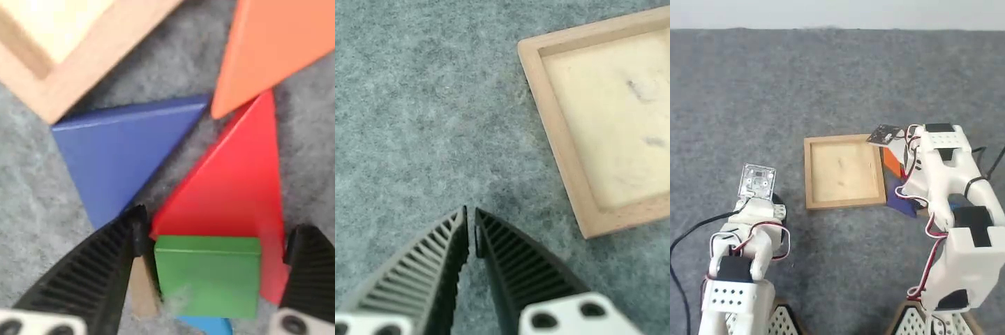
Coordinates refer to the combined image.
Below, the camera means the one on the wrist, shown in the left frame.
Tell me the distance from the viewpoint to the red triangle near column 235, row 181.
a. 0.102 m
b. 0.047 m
a
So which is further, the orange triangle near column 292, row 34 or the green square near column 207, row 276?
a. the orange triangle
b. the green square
b
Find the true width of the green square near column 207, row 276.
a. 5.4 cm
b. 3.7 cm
b
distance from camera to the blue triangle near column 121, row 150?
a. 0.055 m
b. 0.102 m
b
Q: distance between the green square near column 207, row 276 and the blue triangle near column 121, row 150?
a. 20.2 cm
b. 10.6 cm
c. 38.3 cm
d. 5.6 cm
d
